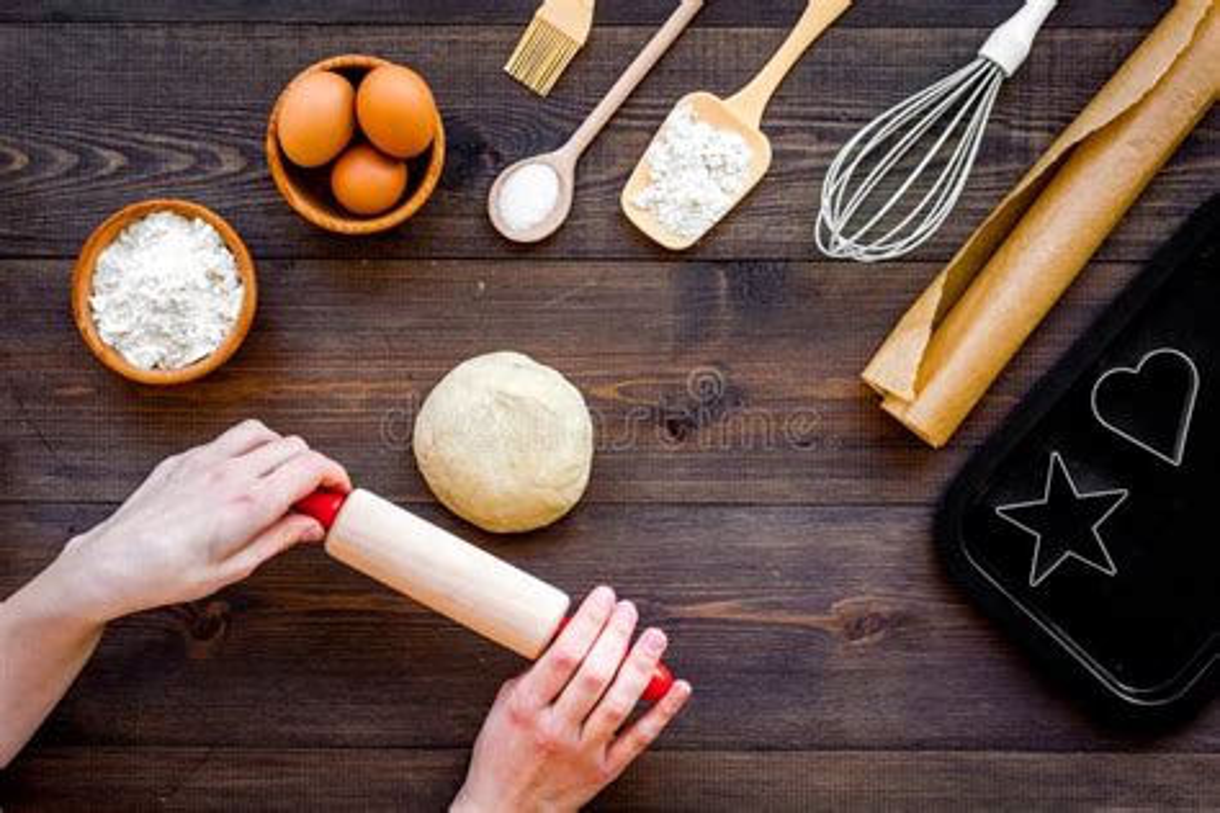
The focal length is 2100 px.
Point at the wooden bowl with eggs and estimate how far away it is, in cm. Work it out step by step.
Location: (351, 155)
Endpoints: (281, 93), (413, 214)
Span in pixels = √((413 − 281)² + (214 − 93)²) = 179 px
Physical span ≈ 10.6 cm
Distance = focal length × physical span ÷ span in pixels = 2100 × 10.6 ÷ 179 = 124.4 cm
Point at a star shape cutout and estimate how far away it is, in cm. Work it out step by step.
Location: (1064, 523)
Endpoints: (1051, 454), (1095, 569)
Span in pixels = √((1095 − 1051)² + (569 − 454)²) = 123 px
Physical span ≈ 7.6 cm
Distance = focal length × physical span ÷ span in pixels = 2100 × 7.6 ÷ 123 = 129.8 cm
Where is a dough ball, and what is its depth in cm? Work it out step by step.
Location: (505, 443)
Endpoints: (443, 379), (570, 508)
Span in pixels = √((570 − 443)² + (508 − 379)²) = 181 px
Physical span ≈ 10.9 cm
Distance = focal length × physical span ÷ span in pixels = 2100 × 10.9 ÷ 181 = 126.5 cm
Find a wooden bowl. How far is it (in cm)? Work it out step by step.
Location: (86, 294)
Endpoints: (73, 279), (253, 310)
Span in pixels = √((253 − 73)² + (310 − 279)²) = 183 px
Physical span ≈ 10.9 cm
Distance = focal length × physical span ÷ span in pixels = 2100 × 10.9 ÷ 183 = 125.1 cm
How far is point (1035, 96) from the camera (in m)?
1.296
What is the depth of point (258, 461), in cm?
119.7
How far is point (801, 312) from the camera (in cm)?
129.8
